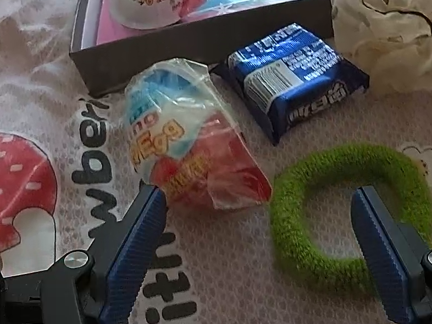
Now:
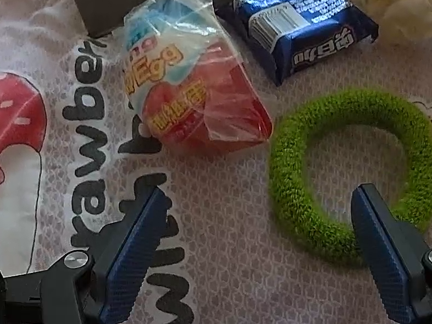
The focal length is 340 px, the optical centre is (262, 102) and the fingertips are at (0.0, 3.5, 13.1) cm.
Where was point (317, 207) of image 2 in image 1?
[317, 249]
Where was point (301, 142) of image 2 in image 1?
[299, 192]
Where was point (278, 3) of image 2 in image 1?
[271, 61]
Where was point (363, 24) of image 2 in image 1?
[354, 77]
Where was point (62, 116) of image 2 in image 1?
[71, 180]
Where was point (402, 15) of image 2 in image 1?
[391, 66]
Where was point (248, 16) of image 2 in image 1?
[243, 76]
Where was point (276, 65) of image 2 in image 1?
[272, 126]
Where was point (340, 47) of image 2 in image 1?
[333, 101]
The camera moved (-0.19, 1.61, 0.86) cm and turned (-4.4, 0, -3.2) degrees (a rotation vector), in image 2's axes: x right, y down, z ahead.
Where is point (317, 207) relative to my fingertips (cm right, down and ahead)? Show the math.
Match in image 1: (317, 249)
Lens distortion: too large to triangulate
Depth ≈ 12.7 cm
Right of the camera ≈ 2.2 cm
Down from the camera ≈ 4.1 cm
From the fingertips = (right, down, depth) − fingertips = (2.2, 4.1, 12.7) − (0.0, 3.5, 13.1) = (2.2, 0.6, -0.4) cm
Between the fingers? maybe
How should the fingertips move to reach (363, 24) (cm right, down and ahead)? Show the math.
Match in image 1: (354, 77)
Lens distortion: too large to triangulate
Depth ≈ 16.7 cm
Right of the camera ≈ 5.2 cm
Down from the camera ≈ -4.0 cm
From the fingertips = (right, down, depth) − fingertips = (5.2, -4.0, 16.7) − (0.0, 3.5, 13.1) = (5.2, -7.5, 3.6) cm
Between the fingers? no
